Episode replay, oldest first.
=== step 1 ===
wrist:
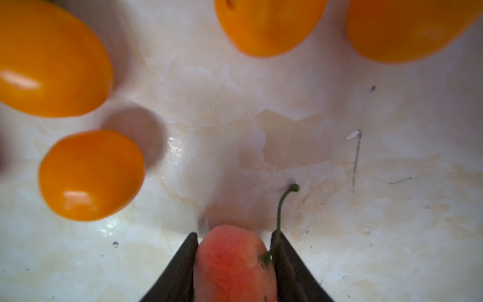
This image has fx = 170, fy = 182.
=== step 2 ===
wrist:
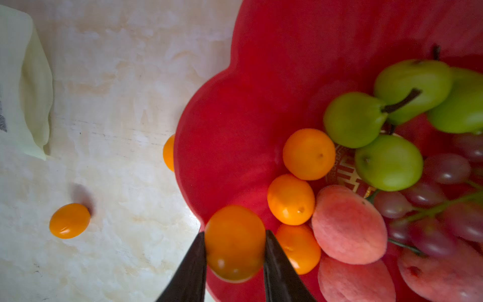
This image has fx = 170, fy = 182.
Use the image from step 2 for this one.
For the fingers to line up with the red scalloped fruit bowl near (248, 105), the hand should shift 1.0 centimetres to the right.
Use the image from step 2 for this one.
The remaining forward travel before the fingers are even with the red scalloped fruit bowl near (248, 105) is 4.2 centimetres.
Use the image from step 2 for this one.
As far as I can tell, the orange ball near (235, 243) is 7.9 centimetres from the camera.
